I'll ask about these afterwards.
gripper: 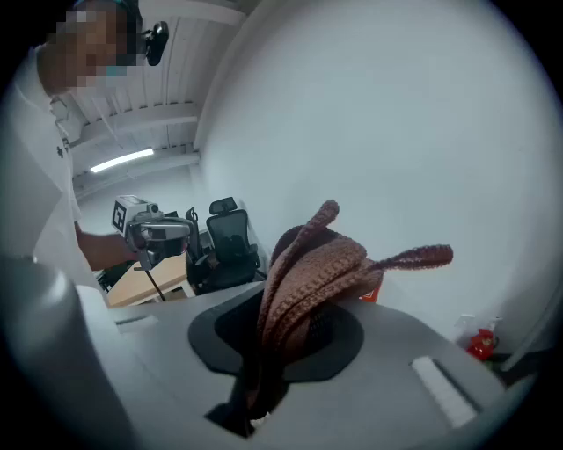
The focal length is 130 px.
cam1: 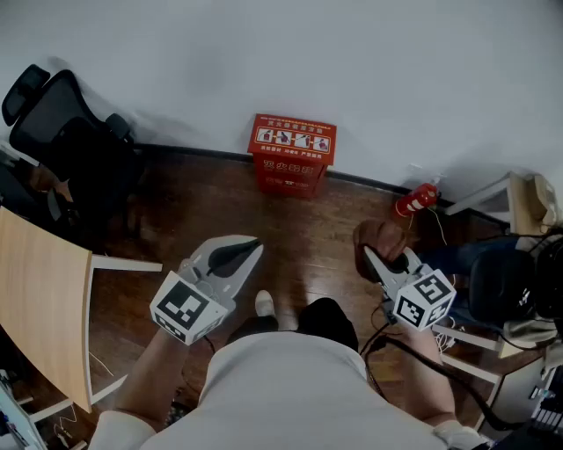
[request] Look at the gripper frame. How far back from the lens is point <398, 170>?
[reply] That's 0.385 m.
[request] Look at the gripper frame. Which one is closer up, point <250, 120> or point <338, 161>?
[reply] Closer: point <338, 161>
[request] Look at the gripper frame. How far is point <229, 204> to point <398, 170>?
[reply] About 1.407 m apart.
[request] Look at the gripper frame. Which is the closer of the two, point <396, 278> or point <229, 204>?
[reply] Point <396, 278> is the nearer one.
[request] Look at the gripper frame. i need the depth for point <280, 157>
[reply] It's roughly 0.808 m from the lens.
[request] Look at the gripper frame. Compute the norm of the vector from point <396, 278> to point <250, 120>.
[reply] 1.376 m
